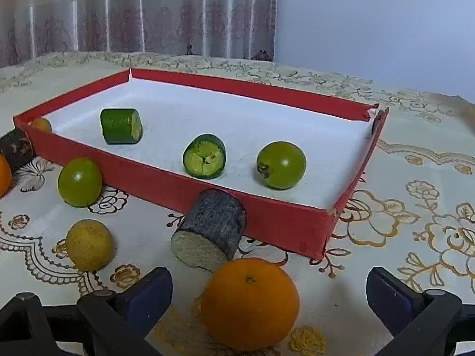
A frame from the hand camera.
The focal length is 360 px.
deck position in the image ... deck not visible
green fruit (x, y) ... (281, 164)
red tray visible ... yes
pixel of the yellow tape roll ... yellow tape roll not found
